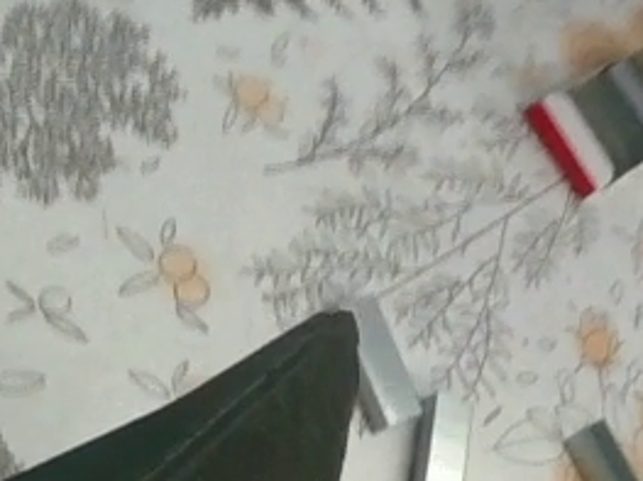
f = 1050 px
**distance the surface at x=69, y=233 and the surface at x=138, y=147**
Best guess: 0.031 metres.

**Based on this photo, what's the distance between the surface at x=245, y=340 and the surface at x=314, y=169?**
Just about 0.059 metres.

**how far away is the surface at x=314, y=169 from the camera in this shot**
Maybe 0.320 metres.

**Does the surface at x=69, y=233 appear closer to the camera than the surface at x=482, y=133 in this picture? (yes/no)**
yes

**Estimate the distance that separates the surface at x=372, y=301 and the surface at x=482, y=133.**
My estimate is 0.085 metres.

